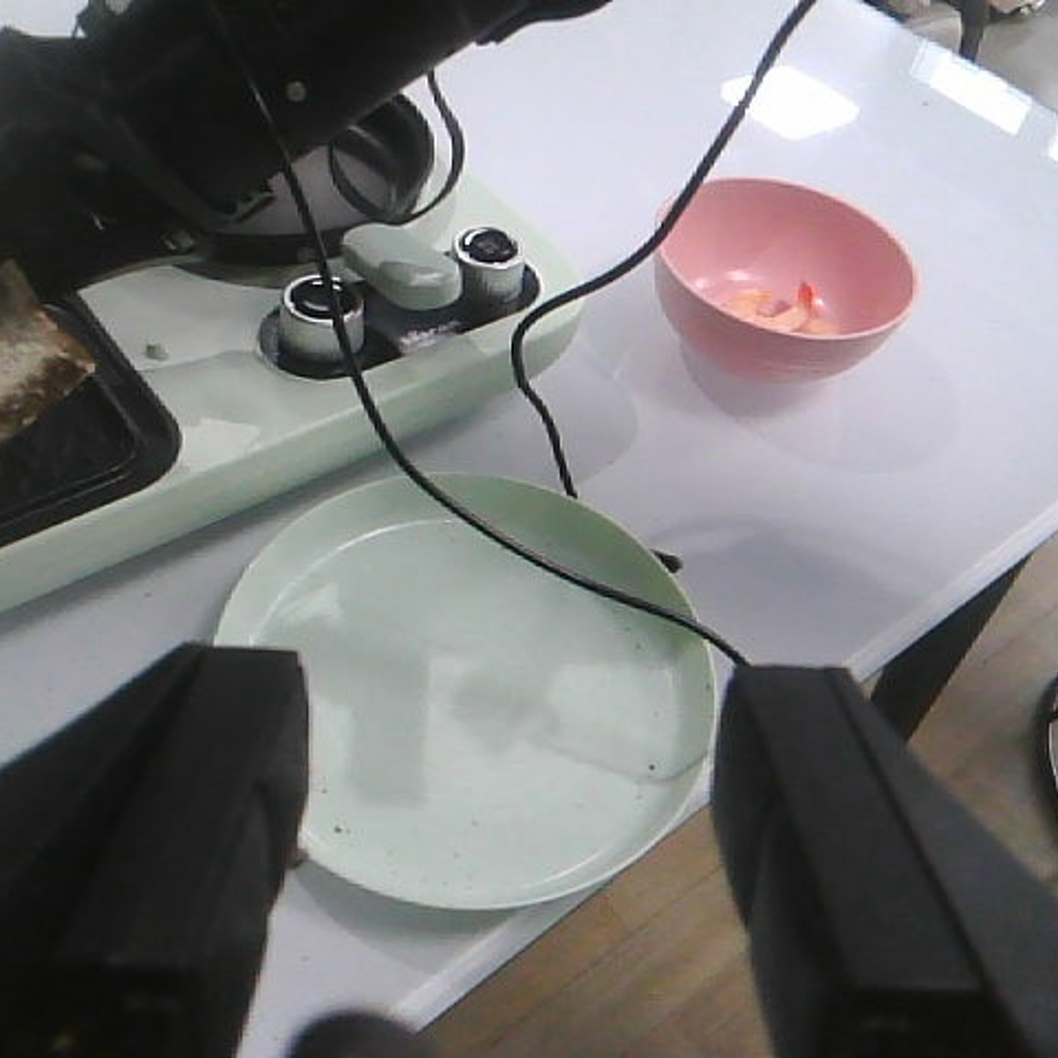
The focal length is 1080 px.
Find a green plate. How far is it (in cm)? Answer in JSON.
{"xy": [481, 706], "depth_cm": 40.8}
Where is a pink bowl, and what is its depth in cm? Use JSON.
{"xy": [790, 254], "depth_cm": 60.0}
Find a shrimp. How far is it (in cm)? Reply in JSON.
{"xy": [779, 305], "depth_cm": 58.8}
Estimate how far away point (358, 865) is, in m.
0.358
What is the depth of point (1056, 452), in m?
0.563
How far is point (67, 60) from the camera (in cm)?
30.7
